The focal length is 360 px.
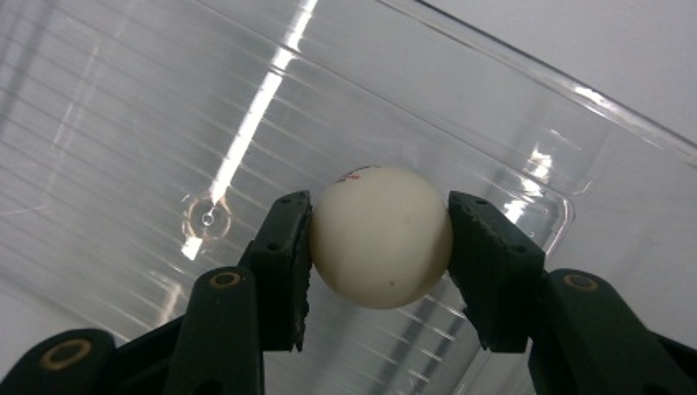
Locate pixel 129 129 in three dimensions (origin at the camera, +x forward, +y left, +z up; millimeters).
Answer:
(155, 96, 30)

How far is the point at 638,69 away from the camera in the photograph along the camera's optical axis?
0.138 metres

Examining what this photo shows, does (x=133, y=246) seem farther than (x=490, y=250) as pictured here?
Yes

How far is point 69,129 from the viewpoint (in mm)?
157

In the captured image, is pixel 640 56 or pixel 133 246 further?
pixel 133 246

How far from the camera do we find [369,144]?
0.485ft

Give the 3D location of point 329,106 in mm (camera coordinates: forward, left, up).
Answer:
(148, 8, 38)

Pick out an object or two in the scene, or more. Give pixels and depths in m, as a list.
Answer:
- white ball (380,237): 0.080 m

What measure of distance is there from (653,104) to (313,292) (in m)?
0.157

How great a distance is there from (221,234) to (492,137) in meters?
0.122

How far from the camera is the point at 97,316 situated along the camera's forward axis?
0.165m

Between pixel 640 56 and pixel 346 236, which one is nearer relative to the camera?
pixel 346 236

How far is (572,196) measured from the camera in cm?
14.5

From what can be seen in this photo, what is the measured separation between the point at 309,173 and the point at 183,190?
57mm

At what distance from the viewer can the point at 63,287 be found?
0.165 m

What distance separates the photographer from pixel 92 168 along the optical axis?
0.519 ft

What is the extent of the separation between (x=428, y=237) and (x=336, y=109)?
0.083m

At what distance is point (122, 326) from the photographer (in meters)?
0.165
